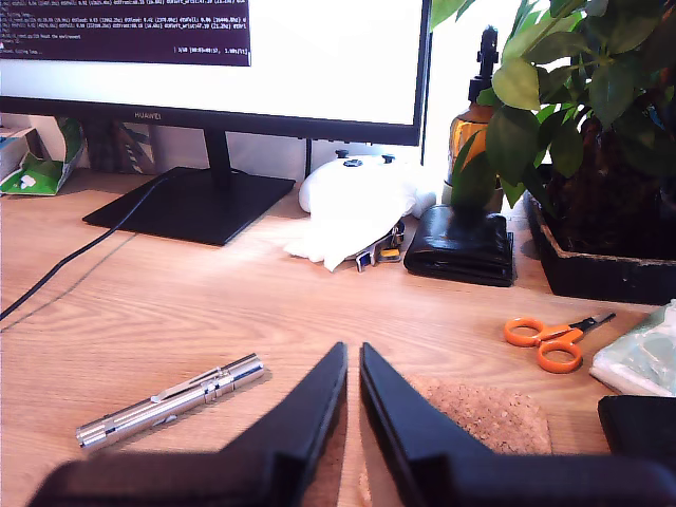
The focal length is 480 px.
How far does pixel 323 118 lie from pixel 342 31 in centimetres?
7.4

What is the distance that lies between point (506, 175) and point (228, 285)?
0.257 meters

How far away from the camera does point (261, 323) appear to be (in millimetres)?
382

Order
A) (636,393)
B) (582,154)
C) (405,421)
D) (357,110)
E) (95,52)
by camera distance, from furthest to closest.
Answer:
(95,52) → (357,110) → (582,154) → (636,393) → (405,421)

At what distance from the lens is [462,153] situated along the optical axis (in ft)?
1.607

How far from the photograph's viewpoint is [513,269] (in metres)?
0.449

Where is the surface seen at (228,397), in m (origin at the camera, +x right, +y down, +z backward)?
(-0.075, 0.094, -0.314)

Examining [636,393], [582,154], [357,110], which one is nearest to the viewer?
[636,393]

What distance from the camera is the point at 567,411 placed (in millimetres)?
299

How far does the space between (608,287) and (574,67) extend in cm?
17.8

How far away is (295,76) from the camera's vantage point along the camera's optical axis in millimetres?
429

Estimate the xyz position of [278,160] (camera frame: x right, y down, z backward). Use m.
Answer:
(-0.090, -0.129, -0.659)

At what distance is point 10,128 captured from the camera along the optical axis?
0.715m

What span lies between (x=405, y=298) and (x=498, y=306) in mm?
77

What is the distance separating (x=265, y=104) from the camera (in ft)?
1.474

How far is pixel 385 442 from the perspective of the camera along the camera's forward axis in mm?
89

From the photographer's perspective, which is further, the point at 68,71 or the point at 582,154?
the point at 68,71

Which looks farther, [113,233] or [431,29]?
[113,233]

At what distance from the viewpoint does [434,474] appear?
60 millimetres

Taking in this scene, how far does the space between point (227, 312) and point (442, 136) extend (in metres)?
0.319

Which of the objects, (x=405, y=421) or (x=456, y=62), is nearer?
(x=405, y=421)

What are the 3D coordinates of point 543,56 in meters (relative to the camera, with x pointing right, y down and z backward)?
(0.148, -0.146, -0.358)

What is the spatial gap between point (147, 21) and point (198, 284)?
0.253 meters
